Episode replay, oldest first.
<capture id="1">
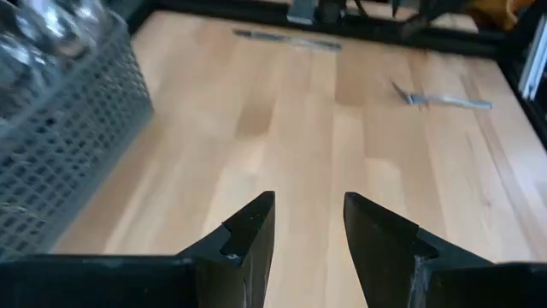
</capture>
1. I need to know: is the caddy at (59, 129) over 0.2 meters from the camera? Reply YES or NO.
YES.
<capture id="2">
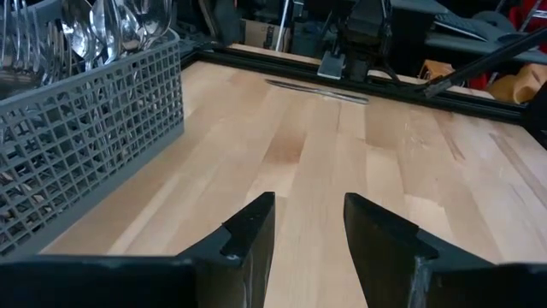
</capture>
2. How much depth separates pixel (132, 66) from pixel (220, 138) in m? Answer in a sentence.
That's about 0.133 meters.
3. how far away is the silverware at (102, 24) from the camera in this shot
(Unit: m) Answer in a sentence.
The camera is 0.268 meters from the silverware at (102, 24).
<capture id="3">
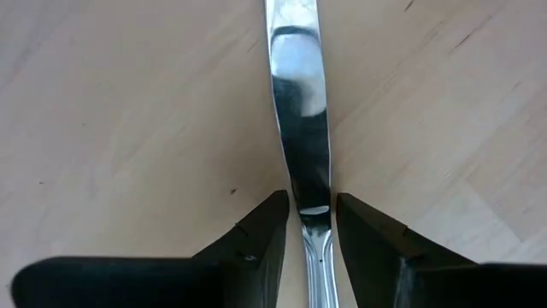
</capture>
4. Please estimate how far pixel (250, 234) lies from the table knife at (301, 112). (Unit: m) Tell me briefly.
About 0.042 meters.
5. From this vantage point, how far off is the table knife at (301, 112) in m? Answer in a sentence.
I'd estimate 0.090 meters.
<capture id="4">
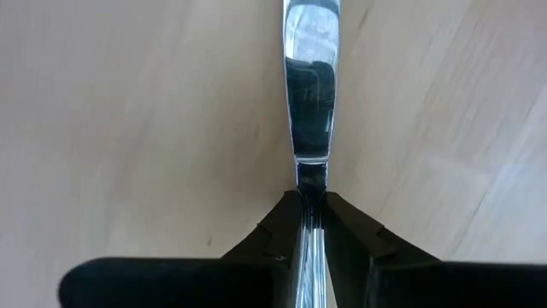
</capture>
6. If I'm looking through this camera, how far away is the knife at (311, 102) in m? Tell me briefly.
Depth: 0.099 meters.
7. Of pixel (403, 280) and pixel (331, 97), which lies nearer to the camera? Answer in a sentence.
Pixel (403, 280) is in front.
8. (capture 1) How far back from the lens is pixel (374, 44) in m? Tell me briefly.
Maybe 0.558 meters.
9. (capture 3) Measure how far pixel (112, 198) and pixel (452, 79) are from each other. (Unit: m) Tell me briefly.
Looks like 0.128 meters.
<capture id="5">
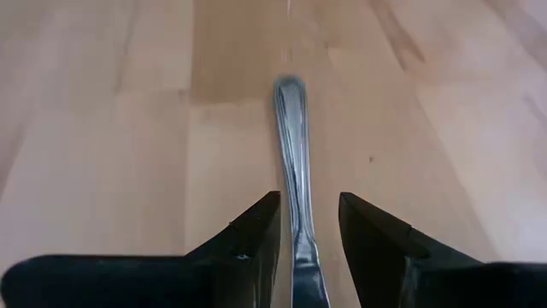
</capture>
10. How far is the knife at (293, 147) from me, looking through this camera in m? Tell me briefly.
0.148 meters or so.
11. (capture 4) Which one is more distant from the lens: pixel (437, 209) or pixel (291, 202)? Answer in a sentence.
Pixel (437, 209) is deeper.
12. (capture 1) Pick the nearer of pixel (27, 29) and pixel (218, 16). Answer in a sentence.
The closer one is pixel (27, 29).
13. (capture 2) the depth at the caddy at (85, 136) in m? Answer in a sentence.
That's 0.244 meters.
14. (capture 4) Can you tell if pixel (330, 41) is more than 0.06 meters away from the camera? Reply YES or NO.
YES.
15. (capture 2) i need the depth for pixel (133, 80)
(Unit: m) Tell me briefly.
About 0.275 meters.
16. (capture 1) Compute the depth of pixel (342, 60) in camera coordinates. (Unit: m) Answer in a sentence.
The camera is 0.516 meters from pixel (342, 60).
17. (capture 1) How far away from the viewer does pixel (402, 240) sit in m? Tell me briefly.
Looks like 0.066 meters.
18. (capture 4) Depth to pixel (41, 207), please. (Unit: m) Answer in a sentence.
It's 0.101 meters away.
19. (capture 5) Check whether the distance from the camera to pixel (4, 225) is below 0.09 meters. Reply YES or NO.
NO.
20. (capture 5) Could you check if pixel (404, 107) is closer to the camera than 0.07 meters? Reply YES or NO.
NO.
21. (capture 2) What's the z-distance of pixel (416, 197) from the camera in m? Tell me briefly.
About 0.348 meters.
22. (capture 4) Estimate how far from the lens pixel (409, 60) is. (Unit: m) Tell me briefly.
Somewhere near 0.106 meters.
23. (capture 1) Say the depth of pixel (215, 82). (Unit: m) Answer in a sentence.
Pixel (215, 82) sits about 0.456 meters away.
